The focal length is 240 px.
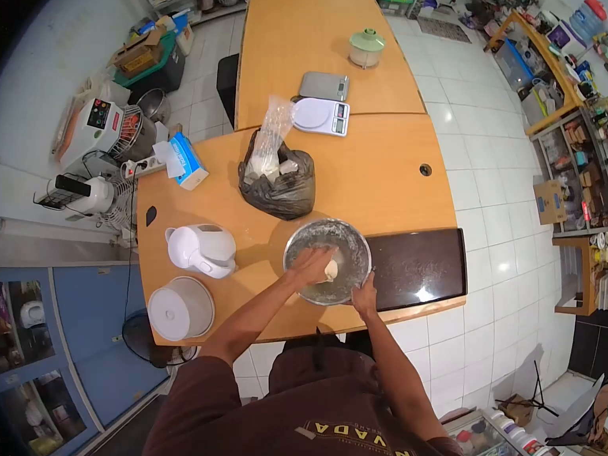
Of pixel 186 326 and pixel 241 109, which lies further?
pixel 241 109

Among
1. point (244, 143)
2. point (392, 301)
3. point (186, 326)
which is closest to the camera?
point (186, 326)

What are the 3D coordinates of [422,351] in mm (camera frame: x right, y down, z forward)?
(768, 821, 1322)

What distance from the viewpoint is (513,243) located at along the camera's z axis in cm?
133.9

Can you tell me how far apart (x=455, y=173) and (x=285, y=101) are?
1.38 meters

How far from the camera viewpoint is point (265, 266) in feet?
2.50

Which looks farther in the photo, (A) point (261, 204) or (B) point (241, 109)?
(B) point (241, 109)

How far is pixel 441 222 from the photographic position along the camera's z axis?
0.74m

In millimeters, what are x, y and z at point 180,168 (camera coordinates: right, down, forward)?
(-405, -194, 703)

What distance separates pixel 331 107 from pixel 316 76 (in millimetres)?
176

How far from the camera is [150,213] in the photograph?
803 millimetres

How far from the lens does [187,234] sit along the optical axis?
1.869ft

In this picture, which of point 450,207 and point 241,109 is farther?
point 241,109

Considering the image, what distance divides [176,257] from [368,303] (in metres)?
0.50

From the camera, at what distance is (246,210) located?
2.538 ft

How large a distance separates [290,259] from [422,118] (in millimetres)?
689

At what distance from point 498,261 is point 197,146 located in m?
1.97

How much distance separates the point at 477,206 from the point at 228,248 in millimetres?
1640

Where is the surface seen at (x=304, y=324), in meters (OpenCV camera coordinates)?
(-0.002, 0.300, 0.719)

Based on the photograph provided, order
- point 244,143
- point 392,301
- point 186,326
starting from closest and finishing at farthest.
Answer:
1. point 186,326
2. point 392,301
3. point 244,143

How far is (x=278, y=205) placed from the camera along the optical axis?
0.70 m

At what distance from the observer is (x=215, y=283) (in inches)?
30.09

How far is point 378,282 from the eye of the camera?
0.72 metres
